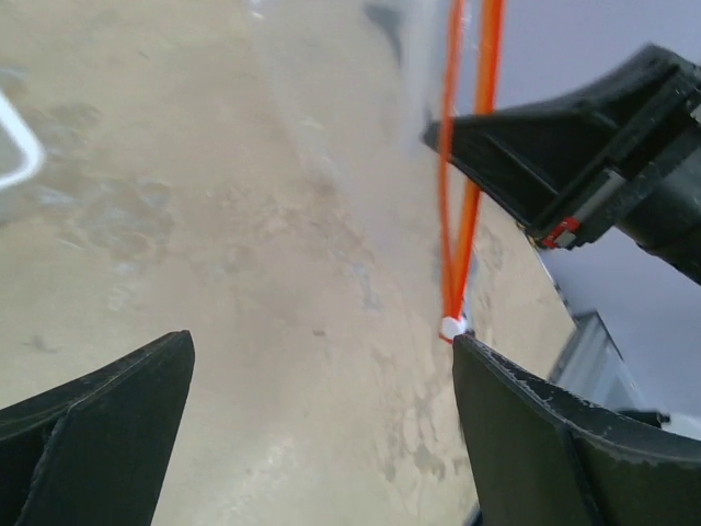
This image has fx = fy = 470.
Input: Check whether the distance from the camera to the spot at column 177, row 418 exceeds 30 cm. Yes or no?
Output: No
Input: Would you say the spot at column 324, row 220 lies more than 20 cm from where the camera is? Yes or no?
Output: Yes
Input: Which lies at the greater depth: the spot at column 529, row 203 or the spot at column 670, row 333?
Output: The spot at column 670, row 333
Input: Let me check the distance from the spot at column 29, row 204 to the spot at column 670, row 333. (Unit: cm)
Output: 85.0 cm
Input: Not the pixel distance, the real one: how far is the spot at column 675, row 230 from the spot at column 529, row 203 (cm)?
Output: 7.0 cm
